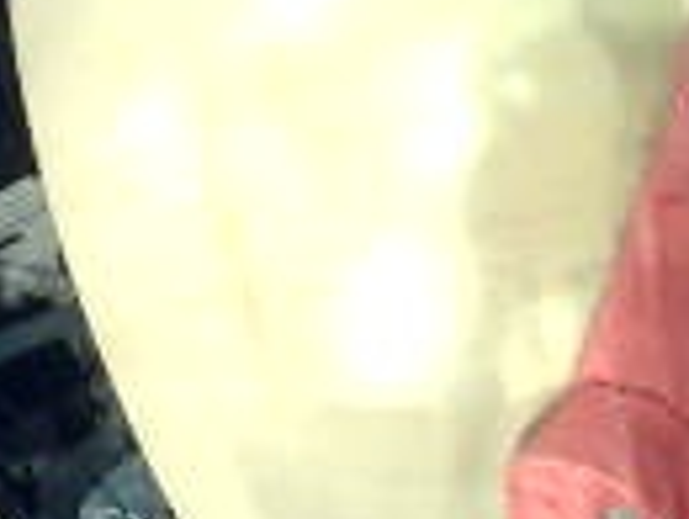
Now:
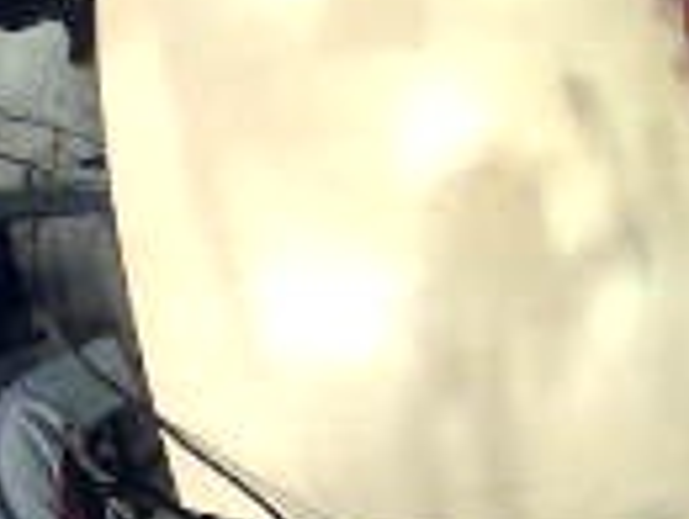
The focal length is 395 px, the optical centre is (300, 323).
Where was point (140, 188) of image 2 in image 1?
[188, 501]
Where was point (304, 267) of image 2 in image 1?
out of view
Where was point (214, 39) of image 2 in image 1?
[219, 413]
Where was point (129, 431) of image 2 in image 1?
hidden
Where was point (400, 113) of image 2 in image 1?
out of view
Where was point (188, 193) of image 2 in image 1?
out of view
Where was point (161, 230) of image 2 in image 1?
out of view
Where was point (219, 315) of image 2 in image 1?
out of view
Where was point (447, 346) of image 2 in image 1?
out of view
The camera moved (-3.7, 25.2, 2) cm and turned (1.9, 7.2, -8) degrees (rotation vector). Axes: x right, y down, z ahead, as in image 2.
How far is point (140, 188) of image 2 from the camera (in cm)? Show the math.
Match in image 1: (188, 501)
Lens distortion: too large to triangulate
Depth ≈ 28.0 cm
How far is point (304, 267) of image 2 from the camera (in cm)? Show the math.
Match in image 1: out of view, so can't triangulate
Depth ≈ 24.6 cm
